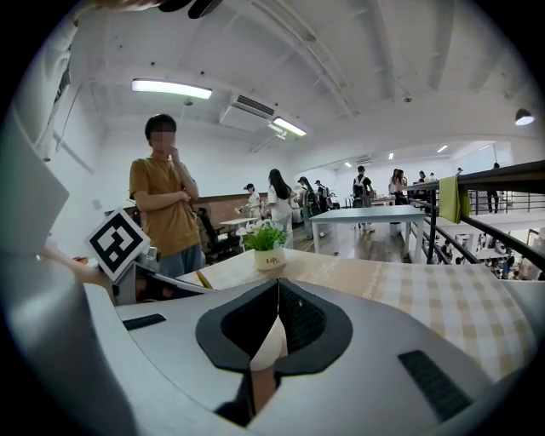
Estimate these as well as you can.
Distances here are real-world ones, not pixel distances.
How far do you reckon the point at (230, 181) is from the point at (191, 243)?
about 2.7 metres

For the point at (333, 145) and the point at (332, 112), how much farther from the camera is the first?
about 0.7 metres

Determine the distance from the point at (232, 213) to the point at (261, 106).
about 2.4 metres

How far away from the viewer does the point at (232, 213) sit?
about 3.1 metres

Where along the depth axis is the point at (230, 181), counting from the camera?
about 3.1 metres

